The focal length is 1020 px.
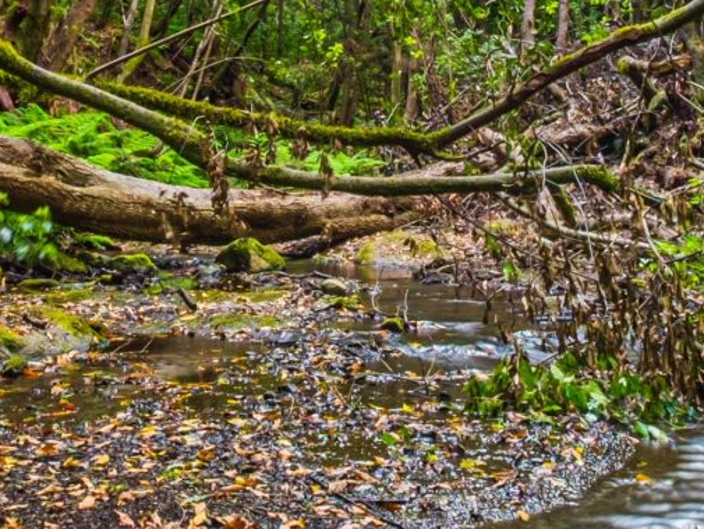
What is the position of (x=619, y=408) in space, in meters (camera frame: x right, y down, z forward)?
(1.35, 0.71, 5.20)

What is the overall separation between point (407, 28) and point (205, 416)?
146 inches

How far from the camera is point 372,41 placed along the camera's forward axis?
21.9 metres

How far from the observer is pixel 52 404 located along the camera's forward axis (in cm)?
591

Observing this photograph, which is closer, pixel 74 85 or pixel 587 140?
pixel 74 85

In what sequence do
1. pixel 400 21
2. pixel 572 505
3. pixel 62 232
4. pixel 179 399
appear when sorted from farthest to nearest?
pixel 62 232 → pixel 400 21 → pixel 179 399 → pixel 572 505

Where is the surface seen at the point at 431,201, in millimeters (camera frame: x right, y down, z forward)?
(626, -512, 7999)

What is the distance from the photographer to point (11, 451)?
16.7 ft

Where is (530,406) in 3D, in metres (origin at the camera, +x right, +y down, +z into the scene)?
(0.94, 0.73, 5.42)

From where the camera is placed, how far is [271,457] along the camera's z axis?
520 cm

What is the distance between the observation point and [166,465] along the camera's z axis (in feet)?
16.3

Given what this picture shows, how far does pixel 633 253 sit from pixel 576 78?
482cm

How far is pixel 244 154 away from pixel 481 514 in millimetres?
2704

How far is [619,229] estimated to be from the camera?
5.35m

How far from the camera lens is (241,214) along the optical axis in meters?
10.9

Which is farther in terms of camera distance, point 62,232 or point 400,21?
point 62,232

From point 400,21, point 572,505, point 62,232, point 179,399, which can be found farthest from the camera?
point 62,232

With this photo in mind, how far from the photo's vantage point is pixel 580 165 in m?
5.60

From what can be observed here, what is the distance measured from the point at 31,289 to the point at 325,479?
15.8 feet

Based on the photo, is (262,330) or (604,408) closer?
(604,408)

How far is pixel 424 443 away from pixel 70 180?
5.57m

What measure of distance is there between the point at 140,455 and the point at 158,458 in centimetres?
10

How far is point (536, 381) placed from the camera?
16.6 feet
